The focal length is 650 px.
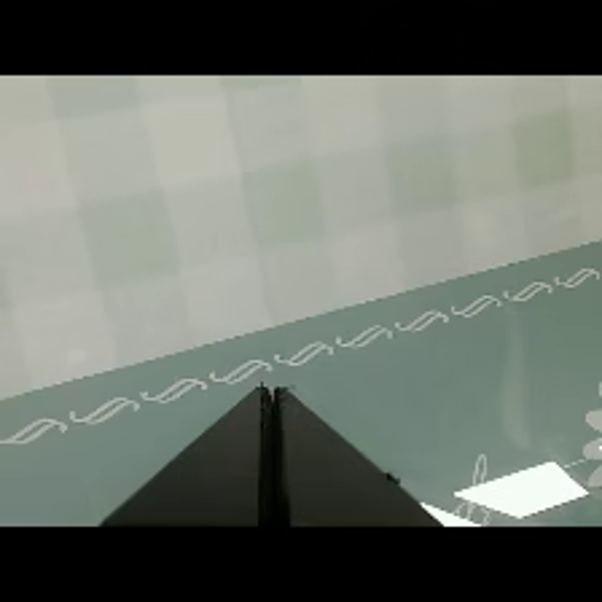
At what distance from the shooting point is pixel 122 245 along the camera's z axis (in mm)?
306

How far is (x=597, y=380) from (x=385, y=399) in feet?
0.473

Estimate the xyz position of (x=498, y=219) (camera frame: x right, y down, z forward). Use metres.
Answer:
(0.123, -0.052, 0.364)

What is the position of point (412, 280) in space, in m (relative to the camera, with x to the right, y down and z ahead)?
(0.072, -0.017, 0.353)

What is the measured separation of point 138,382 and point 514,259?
0.221 meters

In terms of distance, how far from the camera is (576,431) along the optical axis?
0.399 m

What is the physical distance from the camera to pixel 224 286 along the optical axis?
323mm

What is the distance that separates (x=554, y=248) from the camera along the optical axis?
0.378 metres

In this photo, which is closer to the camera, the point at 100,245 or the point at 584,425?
the point at 100,245

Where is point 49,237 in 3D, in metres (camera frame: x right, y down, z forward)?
(-0.106, -0.034, 0.296)

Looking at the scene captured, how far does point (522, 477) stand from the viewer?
392 mm

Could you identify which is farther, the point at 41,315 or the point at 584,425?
the point at 584,425

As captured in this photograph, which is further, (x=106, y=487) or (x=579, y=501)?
(x=579, y=501)

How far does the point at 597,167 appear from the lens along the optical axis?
37.9cm

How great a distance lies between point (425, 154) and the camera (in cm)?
34.6

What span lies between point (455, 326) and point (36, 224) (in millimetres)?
227

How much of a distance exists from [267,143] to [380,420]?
0.161 meters

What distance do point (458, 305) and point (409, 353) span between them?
3.9 centimetres

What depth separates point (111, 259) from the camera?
0.305m

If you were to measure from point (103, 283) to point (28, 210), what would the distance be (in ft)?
0.152

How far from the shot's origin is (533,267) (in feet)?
1.231
